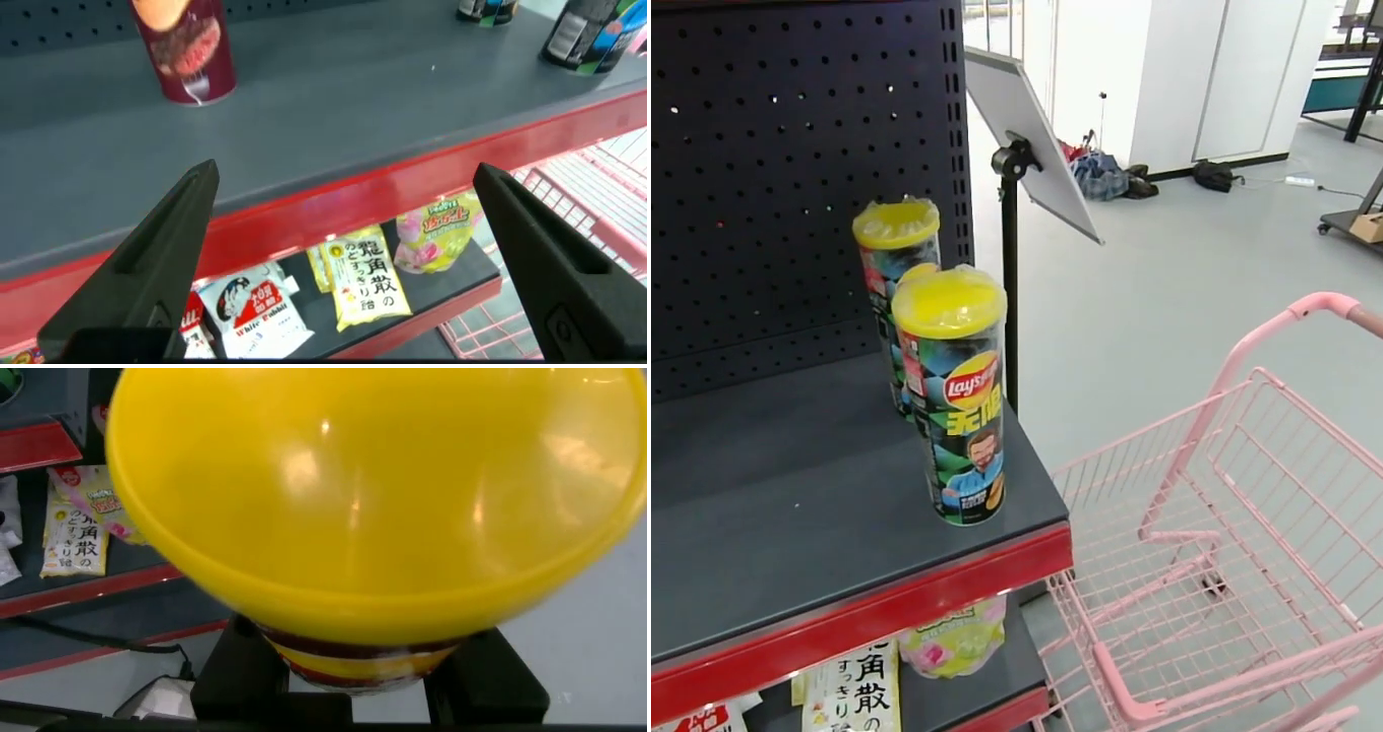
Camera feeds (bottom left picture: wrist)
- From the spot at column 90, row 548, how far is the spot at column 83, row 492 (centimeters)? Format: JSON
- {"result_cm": 16.0}
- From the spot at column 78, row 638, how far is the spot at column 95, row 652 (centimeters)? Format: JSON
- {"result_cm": 7.0}
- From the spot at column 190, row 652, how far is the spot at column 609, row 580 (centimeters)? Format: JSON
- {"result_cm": 150.1}
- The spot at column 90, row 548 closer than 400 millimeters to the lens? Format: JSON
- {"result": false}
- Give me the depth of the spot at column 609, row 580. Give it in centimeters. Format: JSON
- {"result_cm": 121.4}
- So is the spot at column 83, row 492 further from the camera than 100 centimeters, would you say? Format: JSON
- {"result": false}
